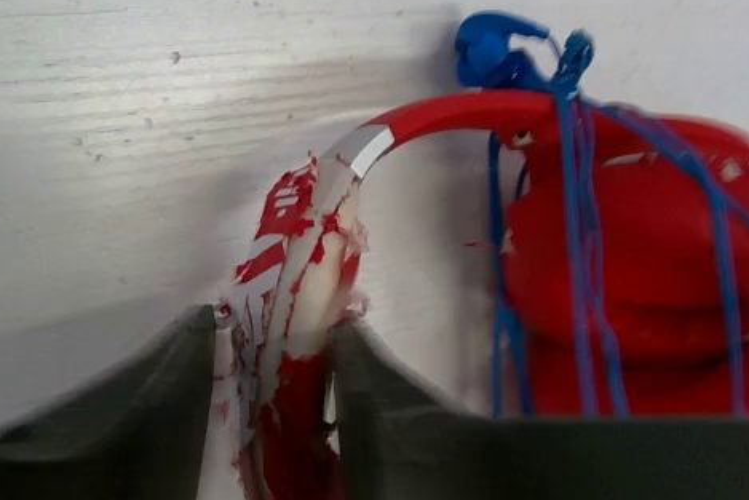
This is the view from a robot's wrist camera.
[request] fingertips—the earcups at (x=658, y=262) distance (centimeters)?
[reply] 10.6 centimeters
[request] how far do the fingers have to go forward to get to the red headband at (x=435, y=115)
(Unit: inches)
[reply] 1.6 inches
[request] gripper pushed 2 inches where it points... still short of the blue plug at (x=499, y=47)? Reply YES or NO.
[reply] YES
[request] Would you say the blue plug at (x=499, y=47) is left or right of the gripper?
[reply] right
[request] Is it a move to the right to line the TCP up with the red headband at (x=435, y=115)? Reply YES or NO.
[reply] YES
